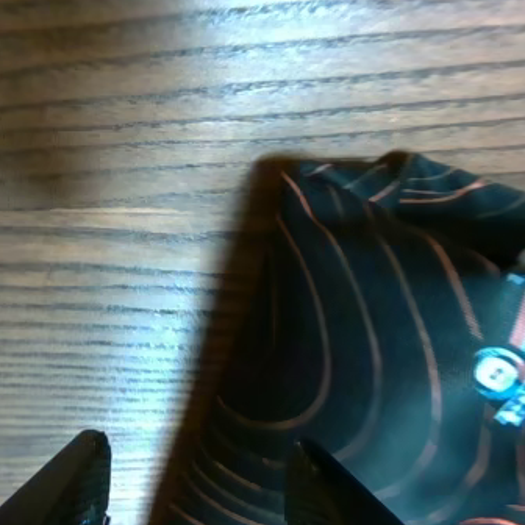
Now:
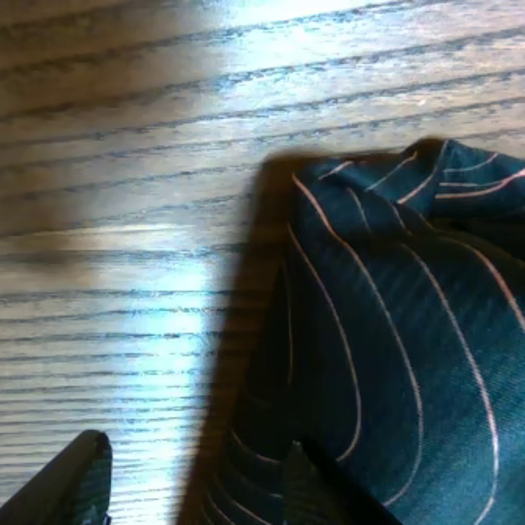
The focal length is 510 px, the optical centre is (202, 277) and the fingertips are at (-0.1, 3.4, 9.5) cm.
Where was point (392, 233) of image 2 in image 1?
[364, 227]
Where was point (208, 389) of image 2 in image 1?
[195, 364]
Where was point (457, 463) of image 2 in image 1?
[402, 410]
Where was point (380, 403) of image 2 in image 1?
[345, 359]
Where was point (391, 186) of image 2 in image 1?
[364, 187]
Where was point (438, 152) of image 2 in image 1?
[404, 162]
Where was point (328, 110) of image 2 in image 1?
[314, 120]
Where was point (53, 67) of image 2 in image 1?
[85, 66]
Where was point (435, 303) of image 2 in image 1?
[394, 280]
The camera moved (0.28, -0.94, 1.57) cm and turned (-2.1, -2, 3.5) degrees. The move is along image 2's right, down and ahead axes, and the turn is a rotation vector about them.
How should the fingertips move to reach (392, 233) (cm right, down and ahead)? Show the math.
In image 1: (364, 227)
Lens distortion: small
Corrected for the turn = (364, 227) rotated by (2.1, 2, -3.5) degrees = (381, 197)
Parallax in y = 197 - 233 = -36 px
Pixels from centre = 197 - 277 = -80 px
Depth = (focal length * move down - pixels from centre * move ahead) / parallax = (510 * (-0.94) - (-80) * 1.57) / (-36) = (-479.4 - (-125.6)) / (-36) = -353.8 / (-36) = 9.8 cm
Right of the camera = (x - centre x) * depth / focal length = (392 - 202) * 9.8 / 510 = 3.7 cm
Down from the camera = (y - centre y) * depth / focal length = (233 - 277) * 9.8 / 510 = -0.8 cm
Offset = (right, down, depth) - fingertips = (3.7, -0.8, 9.8) - (-0.1, 3.4, 9.5) = (3.8, -4.2, 0.3) cm
Between the fingers? no
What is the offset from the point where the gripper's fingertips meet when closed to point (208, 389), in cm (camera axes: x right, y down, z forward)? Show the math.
In image 1: (195, 364)
Lens distortion: small
Corrected for the turn = (195, 364) rotated by (2.1, 2, -3.5) degrees = (218, 345)
Parallax in y = 345 - 389 = -44 px
Pixels from centre = 345 - 277 = 68 px
Depth = (focal length * move down - pixels from centre * move ahead) / parallax = (510 * (-0.94) - 68 * 1.57) / (-44) = (-479.4 - 106.76) / (-44) = -586.16 / (-44) = 13.3 cm
Right of the camera = (x - centre x) * depth / focal length = (208 - 202) * 13.3 / 510 = 0.2 cm
Down from the camera = (y - centre y) * depth / focal length = (389 - 277) * 13.3 / 510 = 2.9 cm
Offset = (right, down, depth) - fingertips = (0.2, 2.9, 13.3) - (-0.1, 3.4, 9.5) = (0.3, -0.5, 3.8) cm
Between the fingers? no
